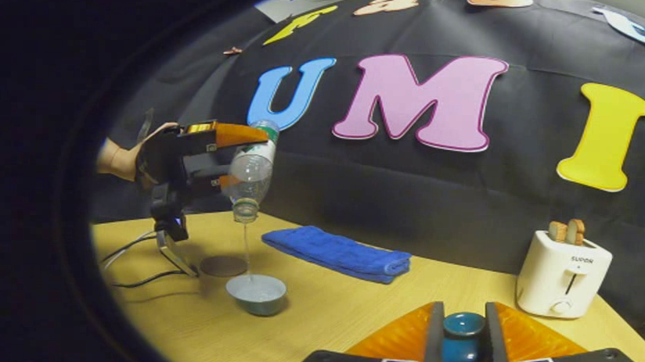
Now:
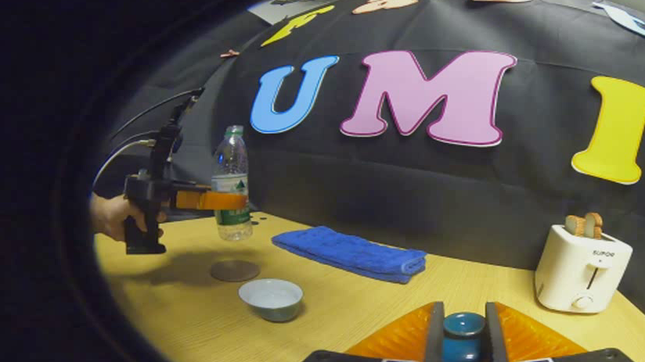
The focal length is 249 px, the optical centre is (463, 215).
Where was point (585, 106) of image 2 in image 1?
[574, 113]
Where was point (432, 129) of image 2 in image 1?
[421, 133]
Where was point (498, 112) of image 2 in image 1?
[486, 118]
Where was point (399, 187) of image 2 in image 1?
[387, 189]
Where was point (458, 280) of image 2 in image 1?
[441, 282]
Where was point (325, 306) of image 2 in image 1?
[308, 303]
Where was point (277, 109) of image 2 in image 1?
[273, 109]
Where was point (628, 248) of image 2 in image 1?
[608, 255]
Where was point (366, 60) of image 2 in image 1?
[362, 63]
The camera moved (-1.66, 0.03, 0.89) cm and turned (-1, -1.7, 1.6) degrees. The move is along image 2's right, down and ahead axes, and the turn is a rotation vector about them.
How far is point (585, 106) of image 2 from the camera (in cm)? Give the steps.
Same point in image 1: (574, 113)
Lens distortion: too large to triangulate
Depth ≈ 46.5 cm
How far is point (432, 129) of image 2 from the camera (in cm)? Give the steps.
Same point in image 1: (421, 133)
Lens distortion: too large to triangulate
Depth ≈ 52.1 cm
